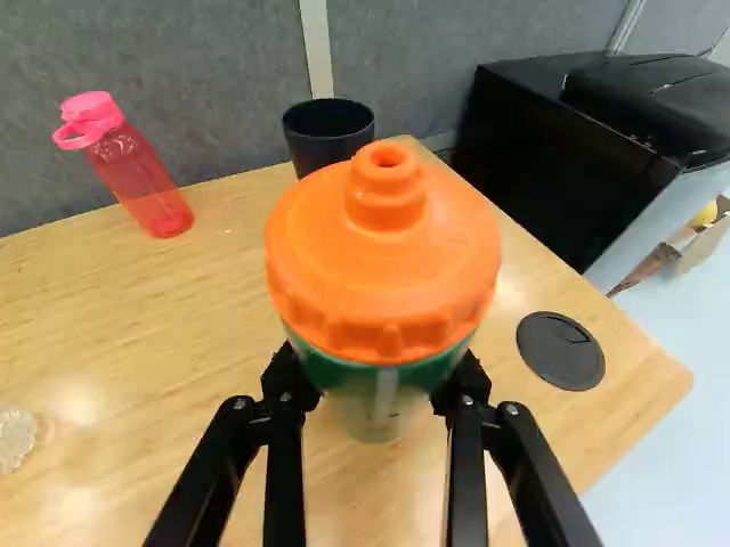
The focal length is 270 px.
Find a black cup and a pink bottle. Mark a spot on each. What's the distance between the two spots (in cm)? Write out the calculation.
Black cup: at (325, 122), depth: about 29.0 cm
Pink bottle: at (128, 164), depth: about 30.7 cm
Gap across the image: about 23.4 cm
Depth gap = 30.7 - 29.0 = 1.7 cm
Total distance = sqrt(gap across the image^2 + depth gap^2) = sqrt(23.4^2 + 1.7^2) = 23.5 cm
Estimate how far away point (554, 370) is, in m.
0.28
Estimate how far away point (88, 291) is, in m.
0.33
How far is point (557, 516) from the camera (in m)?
0.08
